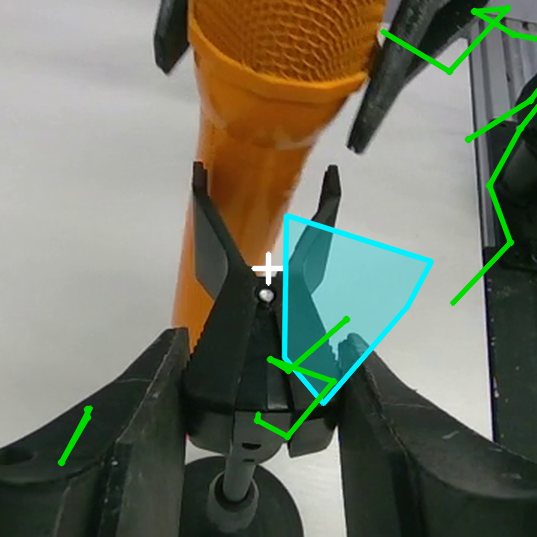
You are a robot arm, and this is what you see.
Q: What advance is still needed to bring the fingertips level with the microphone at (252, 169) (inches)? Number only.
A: 1.7
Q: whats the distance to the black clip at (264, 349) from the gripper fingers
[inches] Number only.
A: 0.7
